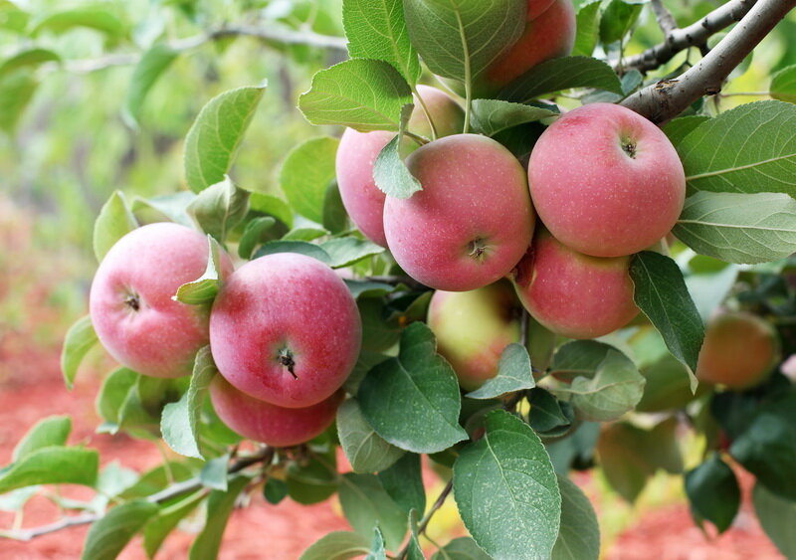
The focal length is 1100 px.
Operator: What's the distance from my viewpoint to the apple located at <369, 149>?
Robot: About 0.552m.
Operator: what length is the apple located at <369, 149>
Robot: About 0.078m.
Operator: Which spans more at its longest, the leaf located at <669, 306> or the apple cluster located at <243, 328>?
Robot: The apple cluster.
